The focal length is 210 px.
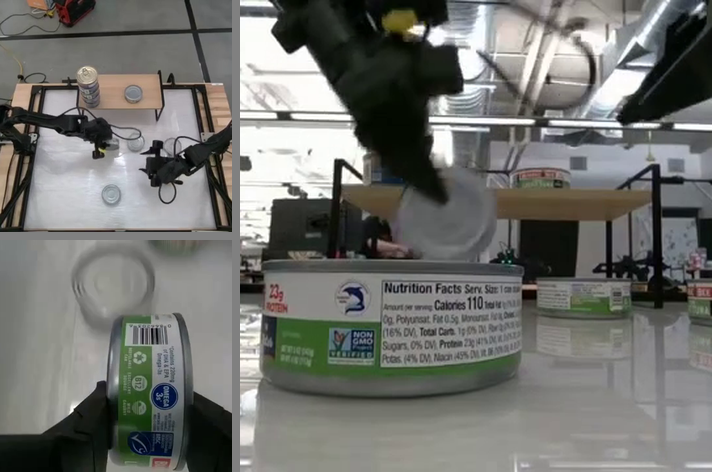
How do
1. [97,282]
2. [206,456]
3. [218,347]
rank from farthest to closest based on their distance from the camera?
1. [97,282]
2. [218,347]
3. [206,456]

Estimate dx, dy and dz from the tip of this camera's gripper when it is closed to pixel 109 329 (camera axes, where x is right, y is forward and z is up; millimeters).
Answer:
(-21, 123, 50)

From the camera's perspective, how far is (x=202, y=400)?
3.19 inches

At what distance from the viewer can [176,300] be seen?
241 mm

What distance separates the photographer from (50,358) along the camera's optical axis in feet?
0.731

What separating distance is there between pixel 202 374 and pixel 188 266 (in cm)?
13.6

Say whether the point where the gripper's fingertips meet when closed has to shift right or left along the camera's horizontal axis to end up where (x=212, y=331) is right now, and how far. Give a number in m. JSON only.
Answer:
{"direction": "right", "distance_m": 0.095}

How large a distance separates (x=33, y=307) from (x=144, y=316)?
7.11 inches

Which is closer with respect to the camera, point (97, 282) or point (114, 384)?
point (114, 384)

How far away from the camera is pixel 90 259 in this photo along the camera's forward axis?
25.8cm

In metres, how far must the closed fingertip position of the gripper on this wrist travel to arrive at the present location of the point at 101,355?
0.120

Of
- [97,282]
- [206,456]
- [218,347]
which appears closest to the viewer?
[206,456]

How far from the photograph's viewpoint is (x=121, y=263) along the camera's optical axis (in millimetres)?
256

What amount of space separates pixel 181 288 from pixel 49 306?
0.156 m

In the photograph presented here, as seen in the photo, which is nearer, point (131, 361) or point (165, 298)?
point (131, 361)

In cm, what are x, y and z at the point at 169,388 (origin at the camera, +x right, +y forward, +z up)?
(2.0, 7.7, -1.2)

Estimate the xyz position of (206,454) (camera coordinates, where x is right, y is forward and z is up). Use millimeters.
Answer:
(30, 67, -32)

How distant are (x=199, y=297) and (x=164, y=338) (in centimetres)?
18.5

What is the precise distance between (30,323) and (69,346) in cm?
5.3

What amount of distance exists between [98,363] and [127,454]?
0.144m

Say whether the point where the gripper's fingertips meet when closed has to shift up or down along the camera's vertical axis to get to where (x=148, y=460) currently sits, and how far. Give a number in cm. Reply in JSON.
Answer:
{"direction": "down", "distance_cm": 2.2}

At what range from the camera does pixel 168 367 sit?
79 millimetres

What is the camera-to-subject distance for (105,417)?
0.075m

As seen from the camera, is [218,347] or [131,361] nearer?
[131,361]

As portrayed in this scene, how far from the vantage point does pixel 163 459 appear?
81 millimetres

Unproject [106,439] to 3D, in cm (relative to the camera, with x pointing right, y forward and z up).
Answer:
(-0.4, 7.8, -3.1)

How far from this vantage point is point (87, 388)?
21.3cm
